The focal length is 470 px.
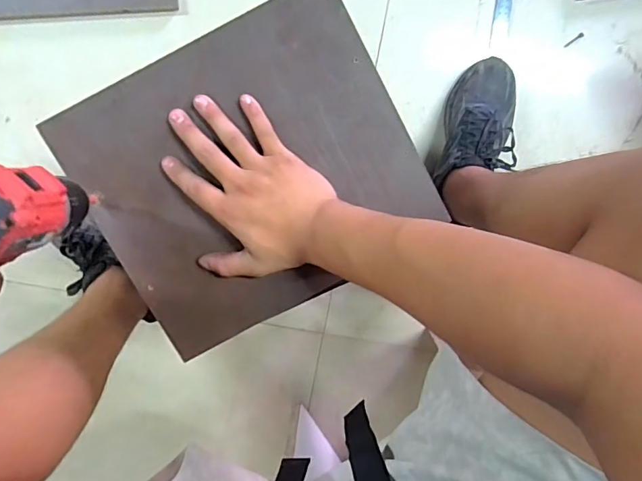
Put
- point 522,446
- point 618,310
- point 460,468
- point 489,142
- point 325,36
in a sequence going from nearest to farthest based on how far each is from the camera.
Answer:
1. point 618,310
2. point 522,446
3. point 460,468
4. point 325,36
5. point 489,142

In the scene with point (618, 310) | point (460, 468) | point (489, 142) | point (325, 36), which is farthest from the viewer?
point (489, 142)

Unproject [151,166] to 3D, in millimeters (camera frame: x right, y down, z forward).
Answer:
(-157, -69, 451)

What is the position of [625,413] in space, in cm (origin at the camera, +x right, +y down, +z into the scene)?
(12.0, 6.8, 18.0)

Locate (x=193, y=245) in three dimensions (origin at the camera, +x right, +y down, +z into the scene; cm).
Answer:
(-12.0, 0.4, 46.2)

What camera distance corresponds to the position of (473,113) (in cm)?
67.5

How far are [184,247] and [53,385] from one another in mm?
186

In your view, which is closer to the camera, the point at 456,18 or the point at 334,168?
the point at 334,168

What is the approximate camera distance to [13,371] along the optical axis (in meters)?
0.493

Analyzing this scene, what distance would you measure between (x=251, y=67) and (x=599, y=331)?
35.7cm

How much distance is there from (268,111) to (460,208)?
1.049 feet

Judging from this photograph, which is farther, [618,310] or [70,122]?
[70,122]

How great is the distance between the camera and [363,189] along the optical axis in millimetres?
448

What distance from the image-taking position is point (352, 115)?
43.7 centimetres

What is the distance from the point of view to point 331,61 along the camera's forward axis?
1.403ft

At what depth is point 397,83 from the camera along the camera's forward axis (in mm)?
742

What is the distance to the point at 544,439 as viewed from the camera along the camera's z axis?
0.317 m

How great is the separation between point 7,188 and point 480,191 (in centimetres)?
45.5

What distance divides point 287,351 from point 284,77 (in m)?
0.535

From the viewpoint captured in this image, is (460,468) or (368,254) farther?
(460,468)

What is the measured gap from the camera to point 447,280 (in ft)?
0.891

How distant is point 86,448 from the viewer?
84.6cm

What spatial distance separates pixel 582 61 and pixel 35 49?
0.850 meters
